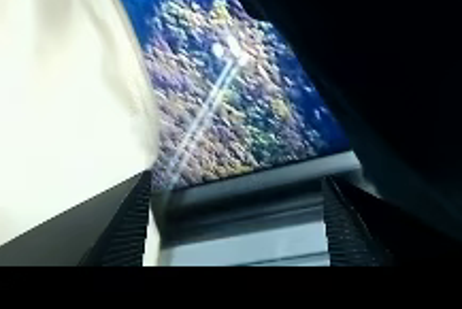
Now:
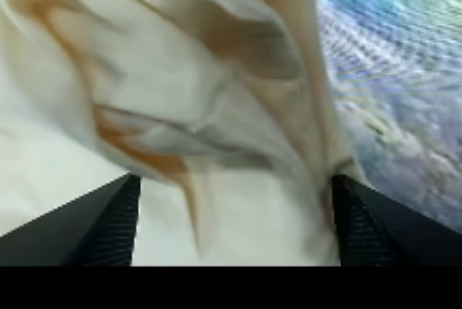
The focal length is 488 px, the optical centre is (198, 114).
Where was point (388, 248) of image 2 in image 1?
on the gripper
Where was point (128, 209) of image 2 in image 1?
on the gripper
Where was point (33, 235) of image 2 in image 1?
on the gripper
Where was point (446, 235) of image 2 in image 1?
on the gripper
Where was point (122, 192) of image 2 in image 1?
on the gripper
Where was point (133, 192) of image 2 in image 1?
on the gripper
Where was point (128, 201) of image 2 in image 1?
on the gripper
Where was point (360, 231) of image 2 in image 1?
on the gripper
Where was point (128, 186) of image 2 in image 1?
on the gripper
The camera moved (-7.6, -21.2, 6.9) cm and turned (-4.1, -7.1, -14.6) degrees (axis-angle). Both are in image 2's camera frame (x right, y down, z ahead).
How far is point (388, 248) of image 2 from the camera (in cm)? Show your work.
In image 1: it moves with the camera, so can't triangulate
Depth ≈ 12.3 cm
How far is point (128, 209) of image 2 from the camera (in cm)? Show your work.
In image 1: it moves with the camera, so can't triangulate
Depth ≈ 15.3 cm
